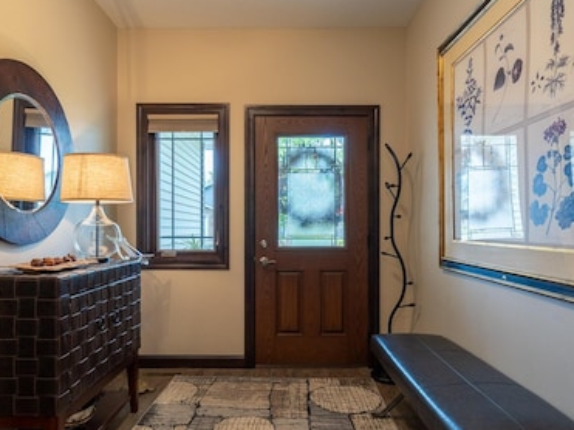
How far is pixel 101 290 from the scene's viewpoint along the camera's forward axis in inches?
82.6

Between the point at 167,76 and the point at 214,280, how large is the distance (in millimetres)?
1756

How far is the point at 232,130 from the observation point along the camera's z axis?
140 inches

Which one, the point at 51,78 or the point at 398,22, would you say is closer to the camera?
the point at 51,78

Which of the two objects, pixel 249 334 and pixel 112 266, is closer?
pixel 112 266

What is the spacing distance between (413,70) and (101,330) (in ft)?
9.51

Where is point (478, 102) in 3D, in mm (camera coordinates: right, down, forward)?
(987, -574, 2227)

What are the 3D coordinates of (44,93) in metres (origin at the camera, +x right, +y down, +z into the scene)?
(-1.38, -0.68, 2.40)

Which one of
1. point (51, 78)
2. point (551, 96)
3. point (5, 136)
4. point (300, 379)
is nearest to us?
point (551, 96)

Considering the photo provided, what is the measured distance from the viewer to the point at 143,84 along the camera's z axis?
358cm

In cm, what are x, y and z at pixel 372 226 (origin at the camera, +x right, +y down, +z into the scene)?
(70, 10, 353)

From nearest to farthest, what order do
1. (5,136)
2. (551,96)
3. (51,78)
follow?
(551,96)
(5,136)
(51,78)

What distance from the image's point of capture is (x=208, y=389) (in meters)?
2.99

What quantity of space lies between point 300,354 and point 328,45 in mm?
2604

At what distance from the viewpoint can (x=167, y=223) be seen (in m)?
3.58

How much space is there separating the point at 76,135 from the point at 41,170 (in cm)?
60

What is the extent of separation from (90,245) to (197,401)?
4.08ft

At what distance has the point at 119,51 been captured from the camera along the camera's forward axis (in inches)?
141

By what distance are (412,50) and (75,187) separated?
8.85 feet

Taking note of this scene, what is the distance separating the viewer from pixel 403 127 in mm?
3580

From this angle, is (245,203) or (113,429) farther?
(245,203)

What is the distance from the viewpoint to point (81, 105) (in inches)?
115

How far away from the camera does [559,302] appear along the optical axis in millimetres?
1569
